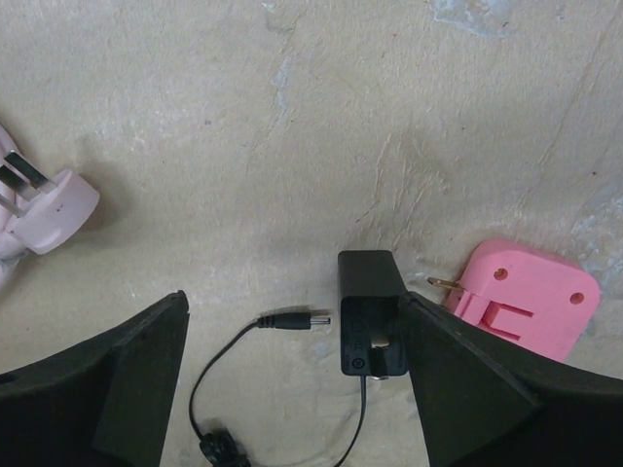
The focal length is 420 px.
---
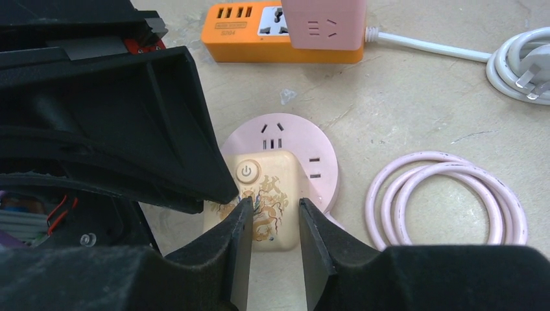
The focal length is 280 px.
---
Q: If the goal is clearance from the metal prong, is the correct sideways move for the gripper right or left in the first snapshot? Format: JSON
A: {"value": "right"}
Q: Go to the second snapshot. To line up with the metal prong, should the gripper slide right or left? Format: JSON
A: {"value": "right"}
